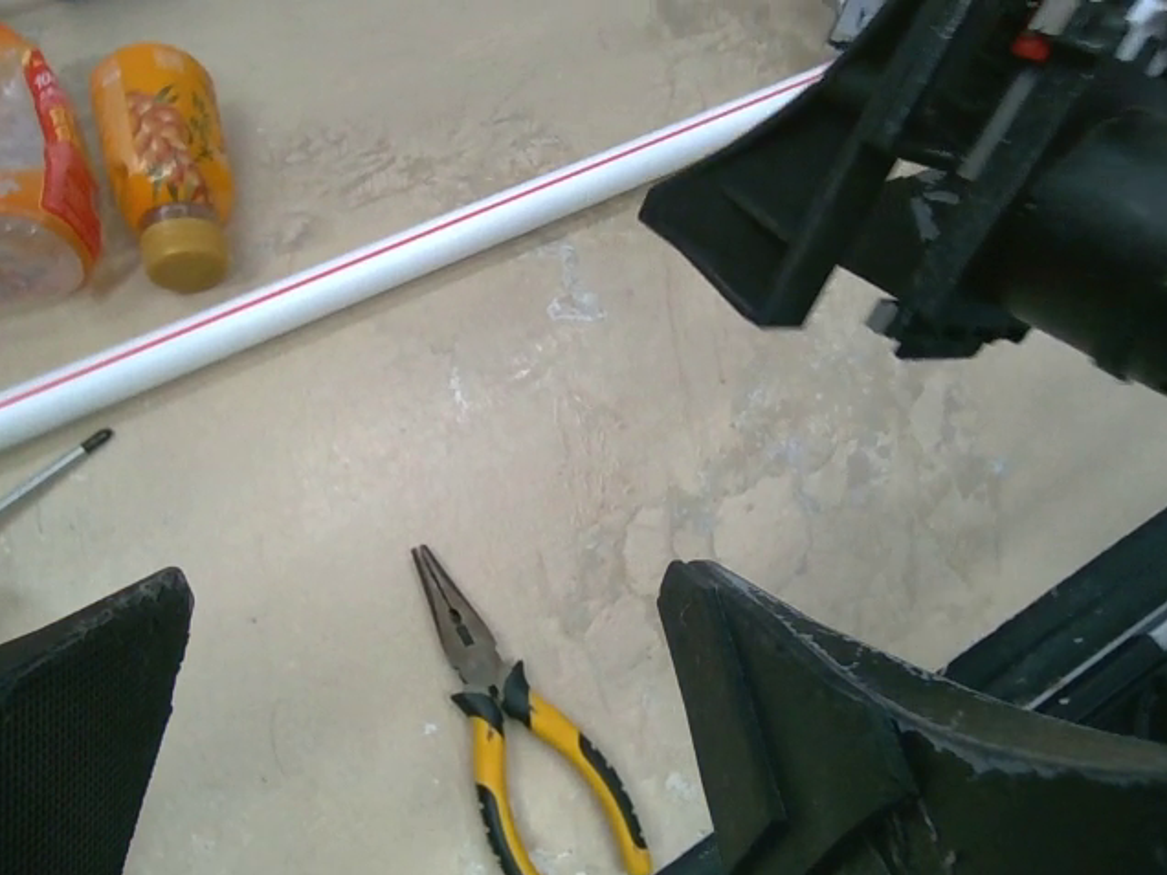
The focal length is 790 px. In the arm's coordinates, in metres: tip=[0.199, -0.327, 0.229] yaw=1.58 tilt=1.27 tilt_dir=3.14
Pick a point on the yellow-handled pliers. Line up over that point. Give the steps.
Yellow-handled pliers: at (500, 696)
Going straight down, the gripper lands at: (433, 708)
Offset right in the image ≈ 0.029 m
Offset up in the image ≈ 0.004 m
Image right, in the arm's axes = (cos(yaw), sin(yaw)) = (cos(1.58), sin(1.58)) = (-0.009, 1.000)
Image up, in the arm's axes = (-sin(yaw), cos(yaw)) = (-1.000, -0.009)
Move = offset right * image right + offset up * image up = 0.029 * (-0.009, 1.000) + 0.004 * (-1.000, -0.009) = (-0.004, 0.029) m
Goal = tip + move = (0.199, -0.327) + (-0.004, 0.029) = (0.195, -0.298) m
Distance to move = sqrt((-0.004)^2 + 0.029^2) = 0.029 m
Lined up before moving (within 0.02 m)? 0.029 >= 0.02, so no
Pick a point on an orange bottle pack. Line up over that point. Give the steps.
Orange bottle pack: at (153, 90)
Going straight down, the gripper lands at: (433, 708)
Offset right in the image ≈ -0.144 m
Offset up in the image ≈ 0.275 m
Image right, in the arm's axes = (cos(yaw), sin(yaw)) = (cos(1.58), sin(1.58)) = (-0.009, 1.000)
Image up, in the arm's axes = (-sin(yaw), cos(yaw)) = (-1.000, -0.009)
Move = offset right * image right + offset up * image up = -0.144 * (-0.009, 1.000) + 0.275 * (-1.000, -0.009) = (-0.274, -0.146) m
Goal = tip + move = (0.199, -0.327) + (-0.274, -0.146) = (-0.075, -0.473) m
Distance to move = sqrt((-0.274)^2 + (-0.146)^2) = 0.310 m
Lined up before moving (within 0.02 m)? 0.310 >= 0.02, so no
